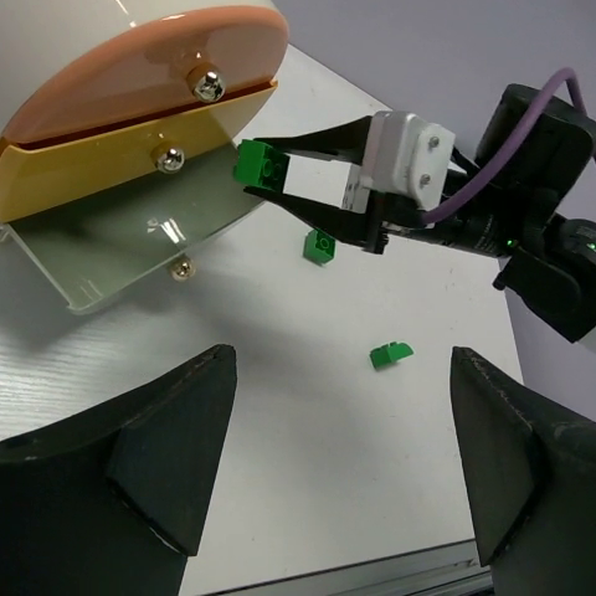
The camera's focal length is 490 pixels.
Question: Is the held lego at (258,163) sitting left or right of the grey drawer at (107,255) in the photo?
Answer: Right.

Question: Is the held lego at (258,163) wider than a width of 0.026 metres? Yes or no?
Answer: Yes.

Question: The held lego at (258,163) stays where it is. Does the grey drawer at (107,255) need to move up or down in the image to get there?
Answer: Up.

